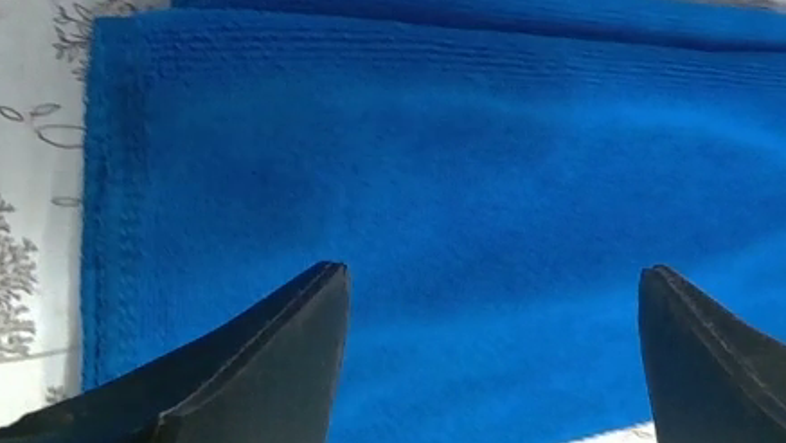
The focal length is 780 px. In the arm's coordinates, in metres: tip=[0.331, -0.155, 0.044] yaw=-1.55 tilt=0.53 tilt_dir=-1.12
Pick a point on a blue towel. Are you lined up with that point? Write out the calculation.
Blue towel: at (493, 137)
Where the gripper would land: (418, 177)
Error right in the image ≈ 0.018 m
Error up in the image ≈ 0.006 m
Image right, in the arm's axes = (cos(yaw), sin(yaw)) = (cos(-1.55), sin(-1.55)) = (0.021, -1.000)
Image up, in the arm's axes = (-sin(yaw), cos(yaw)) = (1.000, 0.021)
Move = error right * image right + error up * image up = 0.018 * (0.021, -1.000) + 0.006 * (1.000, 0.021) = (0.006, -0.018) m
Goal = tip + move = (0.331, -0.155) + (0.006, -0.018) = (0.337, -0.173) m
Distance to move = sqrt(0.006^2 + (-0.018)^2) = 0.019 m
Lined up (within 0.02 m)? 0.019 < 0.02, so yes
